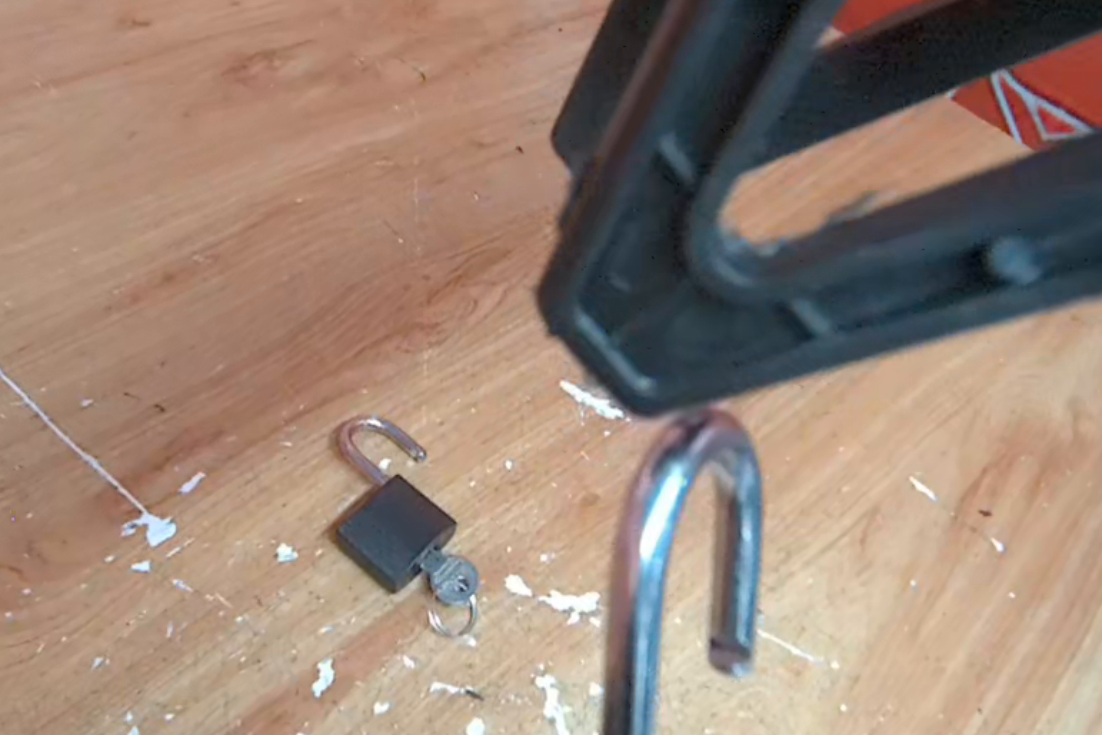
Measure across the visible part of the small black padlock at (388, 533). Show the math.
Physical size ≈ 3.6 cm
Opposite edges: (346, 552), (443, 510)
Apparent size = √((443 - 346)² + (552 - 510)²) = 106 px
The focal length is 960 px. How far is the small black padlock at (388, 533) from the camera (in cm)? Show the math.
Distance = focal length × physical size / apparent size = 960 × 3.6 / 106 = 32.6 cm
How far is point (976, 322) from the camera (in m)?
0.073
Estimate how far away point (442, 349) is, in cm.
40.4
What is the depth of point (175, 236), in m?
0.421
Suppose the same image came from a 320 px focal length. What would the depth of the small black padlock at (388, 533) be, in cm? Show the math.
Distance = focal length × physical size / apparent size = 320 × 3.6 / 106 = 10.9 cm
